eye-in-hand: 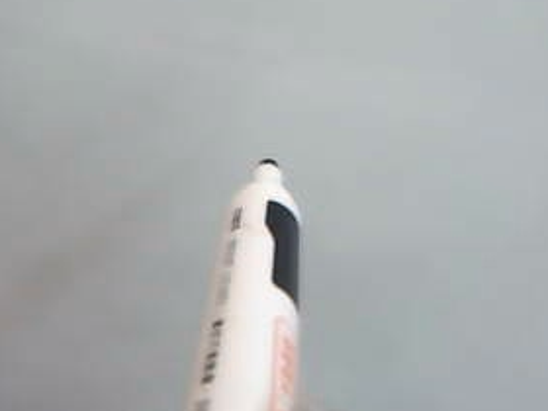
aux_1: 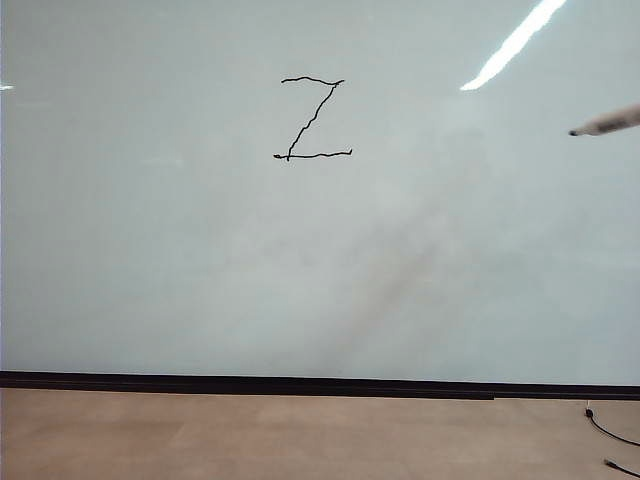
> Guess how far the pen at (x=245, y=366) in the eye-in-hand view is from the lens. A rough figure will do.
0.11m or so.
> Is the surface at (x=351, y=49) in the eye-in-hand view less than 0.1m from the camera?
no
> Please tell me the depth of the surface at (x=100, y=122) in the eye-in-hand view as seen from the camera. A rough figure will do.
0.36m from the camera.
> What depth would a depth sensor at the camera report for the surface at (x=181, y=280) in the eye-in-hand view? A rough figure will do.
The surface at (x=181, y=280) in the eye-in-hand view sits about 0.37m away.
